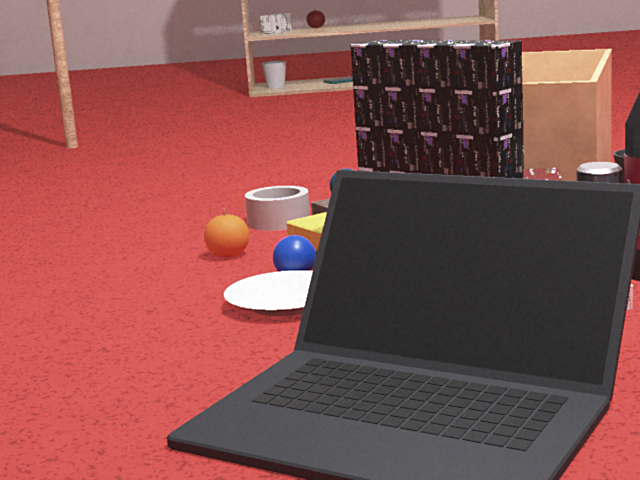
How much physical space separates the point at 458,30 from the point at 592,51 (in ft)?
9.070

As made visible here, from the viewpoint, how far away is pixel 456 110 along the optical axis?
1.233 m

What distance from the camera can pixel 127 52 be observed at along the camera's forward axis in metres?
4.429

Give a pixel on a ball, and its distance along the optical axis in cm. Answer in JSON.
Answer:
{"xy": [294, 254], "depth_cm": 134.3}

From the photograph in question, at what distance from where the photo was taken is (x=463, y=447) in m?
0.859

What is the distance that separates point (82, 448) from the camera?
0.933m

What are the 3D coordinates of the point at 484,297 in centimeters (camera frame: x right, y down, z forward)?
(15.8, 5.5, 101.8)

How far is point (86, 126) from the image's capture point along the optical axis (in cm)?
283.5

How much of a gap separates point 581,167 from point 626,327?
0.238 metres

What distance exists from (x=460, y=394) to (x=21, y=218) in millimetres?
1093

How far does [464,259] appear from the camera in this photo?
3.417 ft

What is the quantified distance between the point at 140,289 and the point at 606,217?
0.640 meters

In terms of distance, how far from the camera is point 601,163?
1295 millimetres

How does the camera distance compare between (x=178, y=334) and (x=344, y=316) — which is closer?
(x=344, y=316)

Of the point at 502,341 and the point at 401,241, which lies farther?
the point at 401,241

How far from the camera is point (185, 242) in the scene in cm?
159.3

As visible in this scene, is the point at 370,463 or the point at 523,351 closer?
the point at 370,463

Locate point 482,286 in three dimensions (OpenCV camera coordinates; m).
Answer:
(0.157, 0.045, 1.023)
